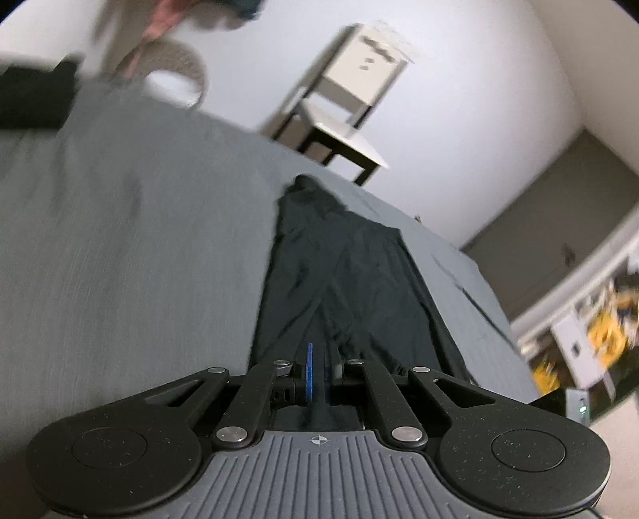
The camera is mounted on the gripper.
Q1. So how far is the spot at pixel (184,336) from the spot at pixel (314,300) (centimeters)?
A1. 12.5 cm

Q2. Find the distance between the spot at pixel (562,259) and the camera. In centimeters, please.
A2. 175.6 cm

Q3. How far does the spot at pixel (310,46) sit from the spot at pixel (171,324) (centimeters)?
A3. 148.4 cm

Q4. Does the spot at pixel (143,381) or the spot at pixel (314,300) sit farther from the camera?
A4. the spot at pixel (314,300)

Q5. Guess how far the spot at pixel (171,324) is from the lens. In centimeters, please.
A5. 17.5 cm

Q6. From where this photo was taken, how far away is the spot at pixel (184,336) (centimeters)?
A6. 17.6 cm

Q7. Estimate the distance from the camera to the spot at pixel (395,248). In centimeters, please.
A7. 46.2 cm

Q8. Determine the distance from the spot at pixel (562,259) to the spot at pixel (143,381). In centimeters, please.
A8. 258.4 cm

